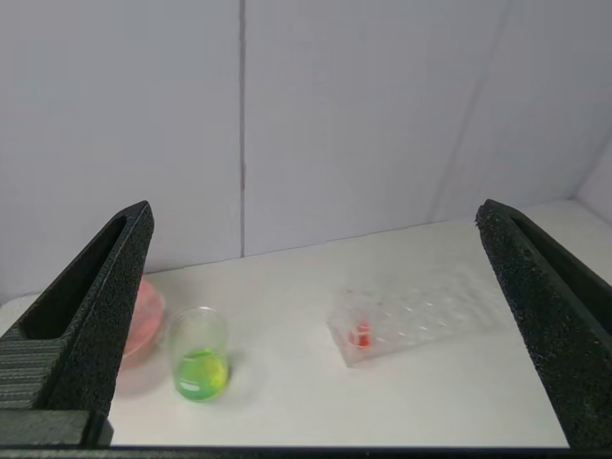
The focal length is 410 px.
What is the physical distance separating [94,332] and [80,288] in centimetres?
1.1

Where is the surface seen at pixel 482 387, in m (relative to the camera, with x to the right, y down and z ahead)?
(0.255, 0.228, 0.608)

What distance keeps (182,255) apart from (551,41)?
0.708 meters

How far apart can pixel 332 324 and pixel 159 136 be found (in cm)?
38.5

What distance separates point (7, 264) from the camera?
58.5 centimetres

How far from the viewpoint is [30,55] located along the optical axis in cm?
43.0

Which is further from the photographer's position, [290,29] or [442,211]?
[442,211]

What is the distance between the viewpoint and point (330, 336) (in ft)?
2.137

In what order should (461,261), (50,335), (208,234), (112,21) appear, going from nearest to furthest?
(50,335) → (112,21) → (208,234) → (461,261)

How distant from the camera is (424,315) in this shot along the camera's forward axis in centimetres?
69.2

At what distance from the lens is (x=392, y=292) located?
0.729 meters

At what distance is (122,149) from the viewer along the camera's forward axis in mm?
539

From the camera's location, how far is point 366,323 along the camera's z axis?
26.30 inches

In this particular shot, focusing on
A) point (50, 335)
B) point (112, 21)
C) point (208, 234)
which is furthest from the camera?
point (208, 234)

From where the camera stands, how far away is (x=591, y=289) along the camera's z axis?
0.290 feet

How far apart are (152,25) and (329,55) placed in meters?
0.234

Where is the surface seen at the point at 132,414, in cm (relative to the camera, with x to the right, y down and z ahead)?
(-23.0, 24.6, 53.1)

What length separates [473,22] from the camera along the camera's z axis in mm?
610

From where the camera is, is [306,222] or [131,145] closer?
[131,145]

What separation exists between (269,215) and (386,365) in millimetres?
307

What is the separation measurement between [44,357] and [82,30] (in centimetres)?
48.4

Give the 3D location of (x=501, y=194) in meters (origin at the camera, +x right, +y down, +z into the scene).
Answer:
(0.423, -0.076, 0.916)

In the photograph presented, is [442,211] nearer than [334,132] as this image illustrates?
No
